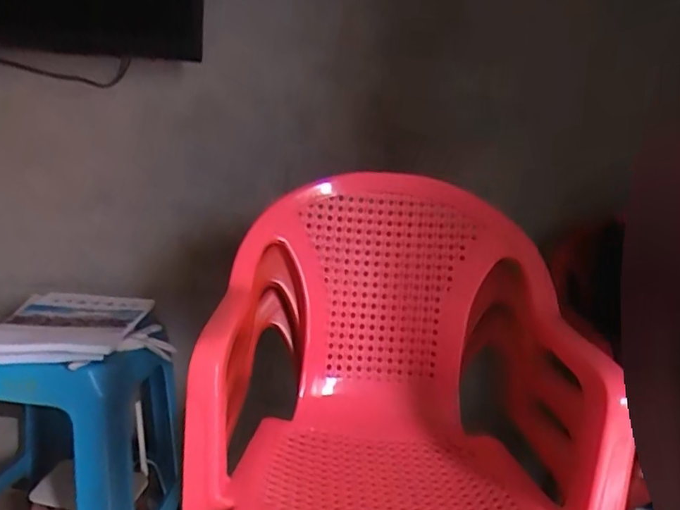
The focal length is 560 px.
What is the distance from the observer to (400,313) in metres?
0.87

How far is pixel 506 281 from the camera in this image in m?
0.84

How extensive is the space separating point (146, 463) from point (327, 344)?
22.17 inches

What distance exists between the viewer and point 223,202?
3.988 feet

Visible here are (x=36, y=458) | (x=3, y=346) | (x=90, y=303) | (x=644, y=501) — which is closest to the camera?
(x=3, y=346)

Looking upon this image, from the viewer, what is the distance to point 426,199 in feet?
2.81

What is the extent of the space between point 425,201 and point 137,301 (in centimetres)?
58.3

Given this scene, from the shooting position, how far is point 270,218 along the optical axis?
83.7 cm

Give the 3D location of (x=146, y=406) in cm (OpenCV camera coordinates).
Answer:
(-39.7, 31.1, 113.4)

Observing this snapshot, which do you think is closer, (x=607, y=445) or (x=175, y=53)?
(x=607, y=445)

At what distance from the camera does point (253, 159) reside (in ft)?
3.82

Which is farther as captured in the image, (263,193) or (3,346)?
(263,193)

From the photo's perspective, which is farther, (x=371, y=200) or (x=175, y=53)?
(x=175, y=53)

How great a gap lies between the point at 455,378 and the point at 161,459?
26.61 inches

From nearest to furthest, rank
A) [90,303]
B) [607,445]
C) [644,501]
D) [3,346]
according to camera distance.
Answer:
[607,445], [3,346], [644,501], [90,303]

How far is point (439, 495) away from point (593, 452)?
0.19m

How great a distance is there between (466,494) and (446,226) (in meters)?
0.38

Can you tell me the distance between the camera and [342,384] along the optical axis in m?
0.86

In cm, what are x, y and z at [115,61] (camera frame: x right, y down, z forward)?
(-46.2, -39.9, 113.2)

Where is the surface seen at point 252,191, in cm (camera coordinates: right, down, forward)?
(-19.0, -13.7, 121.3)

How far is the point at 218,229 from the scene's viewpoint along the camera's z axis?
122.8 cm

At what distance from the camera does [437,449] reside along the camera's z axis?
78.1cm

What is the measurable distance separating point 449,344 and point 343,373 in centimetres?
16.5
